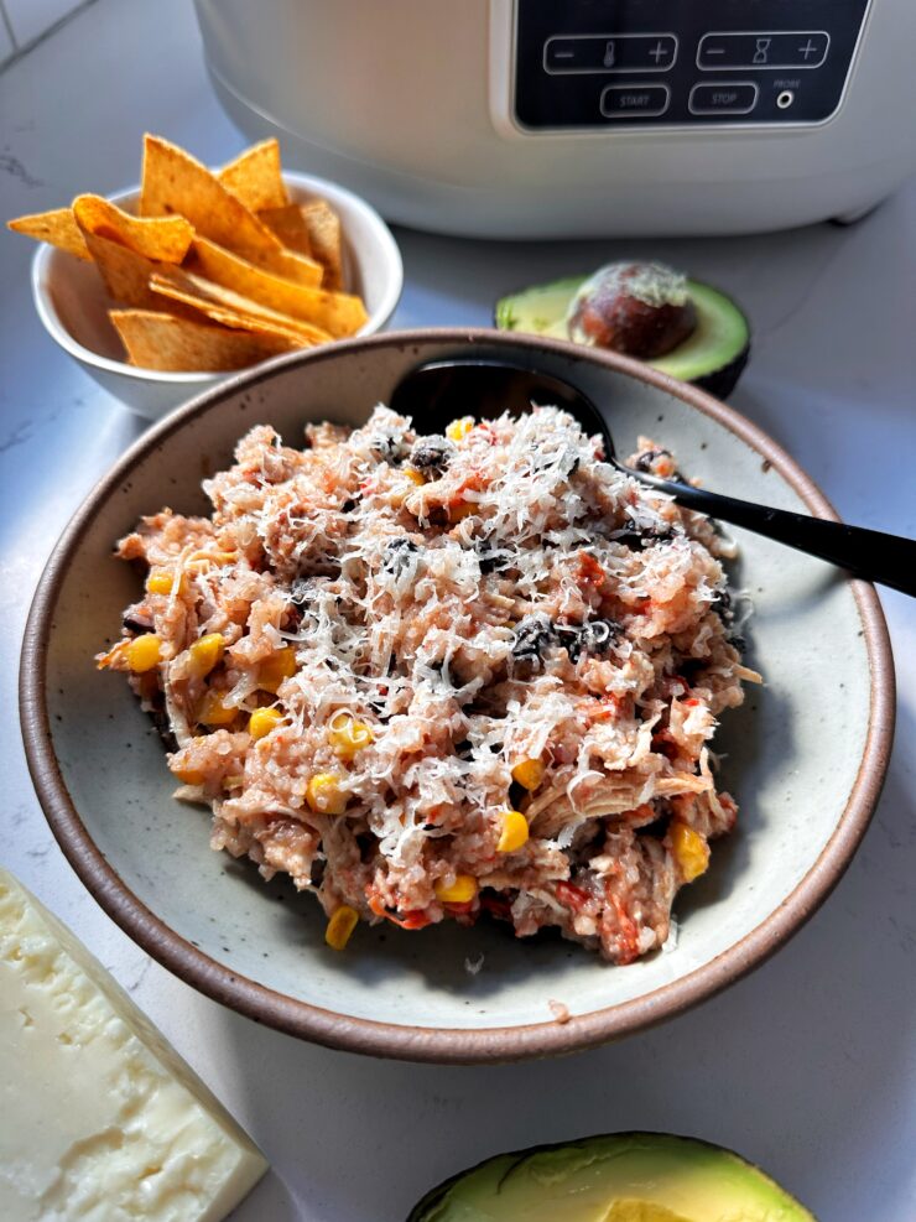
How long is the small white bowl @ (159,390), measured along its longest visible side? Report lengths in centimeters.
11.2cm
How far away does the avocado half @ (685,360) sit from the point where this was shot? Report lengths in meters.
0.506m
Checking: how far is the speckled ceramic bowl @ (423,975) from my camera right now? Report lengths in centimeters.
38.0cm
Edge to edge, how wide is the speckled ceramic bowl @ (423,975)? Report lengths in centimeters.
20.7cm
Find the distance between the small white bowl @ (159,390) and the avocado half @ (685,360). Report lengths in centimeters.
16.2cm
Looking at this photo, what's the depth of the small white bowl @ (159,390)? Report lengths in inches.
19.1in
